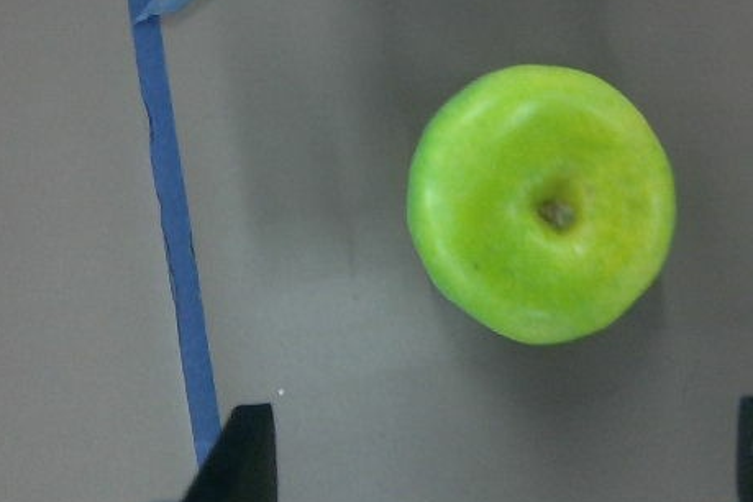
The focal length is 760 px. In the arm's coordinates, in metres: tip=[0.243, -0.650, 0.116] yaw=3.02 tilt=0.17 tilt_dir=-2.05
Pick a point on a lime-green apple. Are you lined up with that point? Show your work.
Lime-green apple: pixel (542, 184)
Going straight down, the gripper lands at: (462, 320)
Gap right in the picture ≈ 0.019 m
Gap up in the picture ≈ 0.048 m
Picture right, in the arm's axes = (cos(yaw), sin(yaw)) = (cos(3.02), sin(3.02)) = (-0.993, 0.121)
Picture up, in the arm's axes = (-sin(yaw), cos(yaw)) = (-0.121, -0.993)
Move = gap right × picture right + gap up × picture up = 0.019 × (-0.993, 0.121) + 0.048 × (-0.121, -0.993) = (-0.025, -0.045) m
Target = tip + move = (0.243, -0.650) + (-0.025, -0.045) = (0.218, -0.695) m
Length of the move = √((-0.025)² + (-0.045)²) = 0.051 m
Lined up (within 0.02 m)? 0.051 ≥ 0.02, so no
